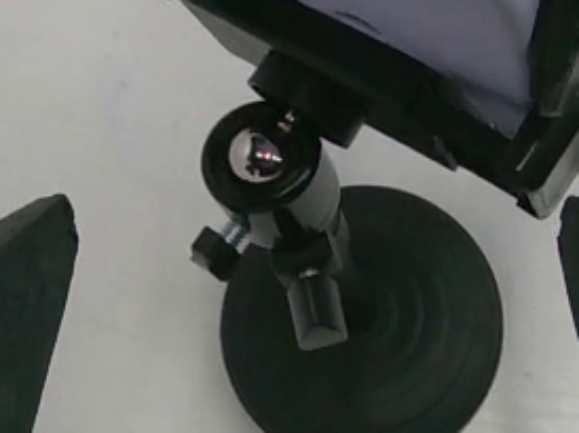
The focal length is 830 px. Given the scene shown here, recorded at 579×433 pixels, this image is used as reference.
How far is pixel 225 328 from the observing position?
0.341 meters

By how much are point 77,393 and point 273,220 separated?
0.202m

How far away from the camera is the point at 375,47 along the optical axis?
0.160 meters

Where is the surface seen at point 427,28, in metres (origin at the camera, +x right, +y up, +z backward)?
(0.023, 0.031, -0.134)

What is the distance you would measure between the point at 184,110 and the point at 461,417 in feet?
0.602

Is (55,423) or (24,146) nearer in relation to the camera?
(55,423)

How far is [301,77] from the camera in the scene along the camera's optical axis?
171 mm

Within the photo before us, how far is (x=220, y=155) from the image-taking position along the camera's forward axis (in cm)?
18.4

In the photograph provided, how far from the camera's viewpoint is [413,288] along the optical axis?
0.330 meters

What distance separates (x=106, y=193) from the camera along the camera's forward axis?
38.3cm

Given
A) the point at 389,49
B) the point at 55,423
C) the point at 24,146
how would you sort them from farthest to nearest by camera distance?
the point at 24,146 → the point at 55,423 → the point at 389,49

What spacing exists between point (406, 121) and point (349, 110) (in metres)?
0.014

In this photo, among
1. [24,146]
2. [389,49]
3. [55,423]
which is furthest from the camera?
[24,146]

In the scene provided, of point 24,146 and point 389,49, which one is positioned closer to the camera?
point 389,49

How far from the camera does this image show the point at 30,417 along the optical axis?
13.5 centimetres

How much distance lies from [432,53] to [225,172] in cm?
5.9

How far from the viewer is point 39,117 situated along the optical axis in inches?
15.86

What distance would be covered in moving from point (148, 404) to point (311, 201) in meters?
0.192

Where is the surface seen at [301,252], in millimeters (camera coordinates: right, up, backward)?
(3, -8, -202)

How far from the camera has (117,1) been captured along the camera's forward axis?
417mm

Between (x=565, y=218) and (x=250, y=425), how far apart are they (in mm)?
216

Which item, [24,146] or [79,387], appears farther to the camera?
[24,146]

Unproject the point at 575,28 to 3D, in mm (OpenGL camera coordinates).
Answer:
(41, 27, -115)
